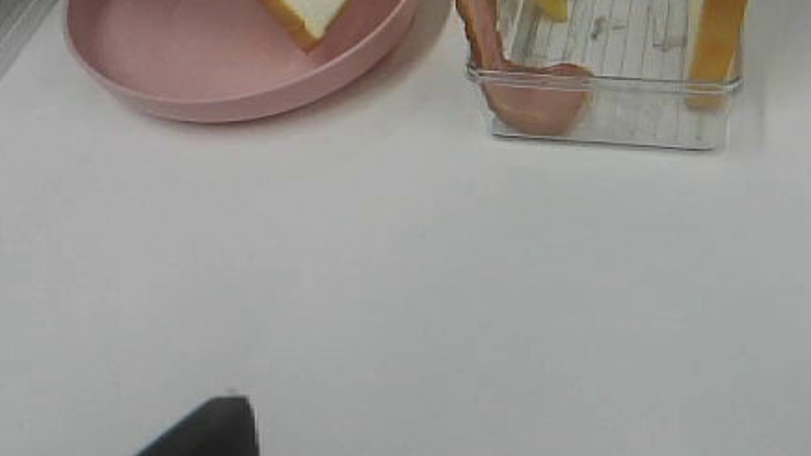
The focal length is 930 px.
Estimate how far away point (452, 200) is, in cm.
46.2
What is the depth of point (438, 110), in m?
0.502
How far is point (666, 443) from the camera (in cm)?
37.4
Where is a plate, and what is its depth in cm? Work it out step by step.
Position in the image: (172, 36)
Opposite edges: (65, 17), (408, 24)
Size in the image = √((408 - 65)² + (24 - 17)²) = 343 px
Physical size ≈ 19.2 cm
Distance from the camera = focal length × physical size / size in the image = 930 × 19.2 / 343 = 52.1 cm
